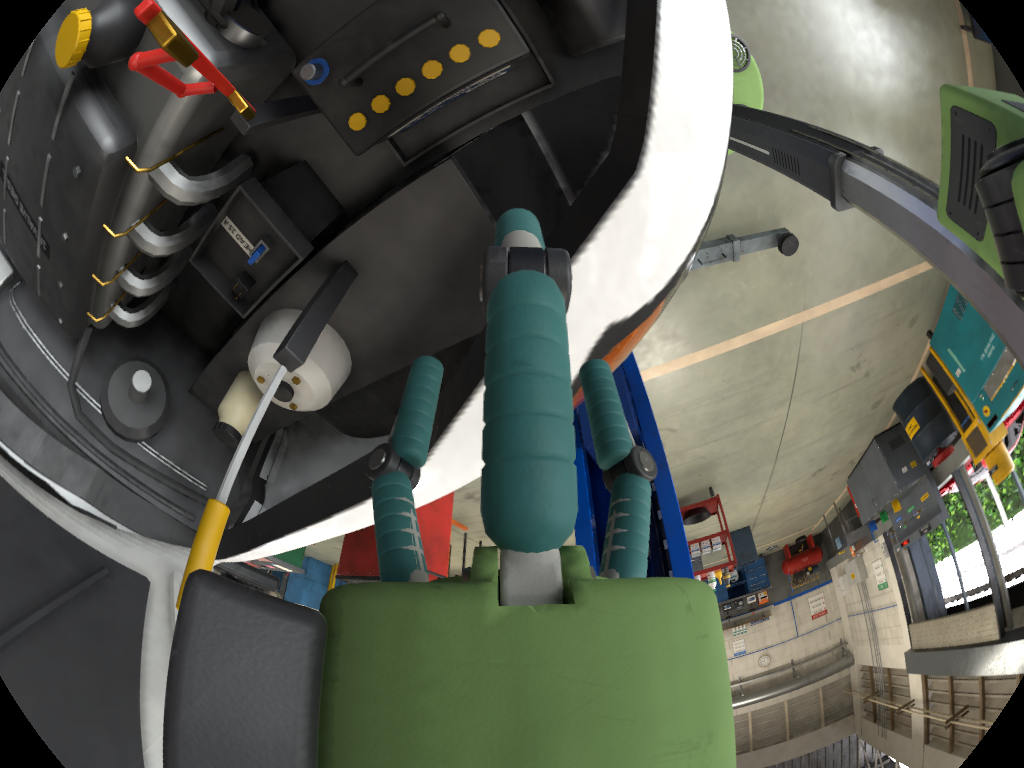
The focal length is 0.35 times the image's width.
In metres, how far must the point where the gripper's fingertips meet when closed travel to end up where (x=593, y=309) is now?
0.178

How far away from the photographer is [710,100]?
19.9 cm

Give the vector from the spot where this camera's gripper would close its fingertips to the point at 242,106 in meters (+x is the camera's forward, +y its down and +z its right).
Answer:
(0.028, -0.202, -0.211)

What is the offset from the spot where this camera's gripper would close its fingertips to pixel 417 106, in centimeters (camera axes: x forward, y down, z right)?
(12.7, -24.9, -9.0)

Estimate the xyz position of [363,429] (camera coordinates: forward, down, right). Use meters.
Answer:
(0.801, 0.110, -0.358)

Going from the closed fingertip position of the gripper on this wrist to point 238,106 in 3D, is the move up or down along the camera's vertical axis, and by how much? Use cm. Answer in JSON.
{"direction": "up", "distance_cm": 20.2}

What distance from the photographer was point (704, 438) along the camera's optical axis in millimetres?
2430

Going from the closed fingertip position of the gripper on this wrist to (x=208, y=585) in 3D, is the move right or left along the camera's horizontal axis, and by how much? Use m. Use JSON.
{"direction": "left", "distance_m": 0.040}

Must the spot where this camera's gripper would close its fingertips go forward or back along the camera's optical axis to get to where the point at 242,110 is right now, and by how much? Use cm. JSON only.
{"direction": "forward", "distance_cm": 3.0}

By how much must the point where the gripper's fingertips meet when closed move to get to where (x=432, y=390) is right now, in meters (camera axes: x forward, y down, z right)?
(0.005, 0.018, -0.031)

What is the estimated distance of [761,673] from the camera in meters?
4.621

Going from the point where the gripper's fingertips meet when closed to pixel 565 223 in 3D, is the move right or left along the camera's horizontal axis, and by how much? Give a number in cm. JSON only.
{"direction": "right", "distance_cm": 4.6}

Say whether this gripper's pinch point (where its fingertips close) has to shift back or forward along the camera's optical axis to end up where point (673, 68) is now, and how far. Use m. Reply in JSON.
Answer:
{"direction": "forward", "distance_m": 0.035}

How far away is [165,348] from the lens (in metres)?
0.618

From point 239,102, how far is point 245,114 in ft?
0.047

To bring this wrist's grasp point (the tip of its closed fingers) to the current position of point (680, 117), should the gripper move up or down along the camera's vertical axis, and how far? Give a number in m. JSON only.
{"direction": "up", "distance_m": 0.187}

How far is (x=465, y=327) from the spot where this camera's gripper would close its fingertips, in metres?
0.428
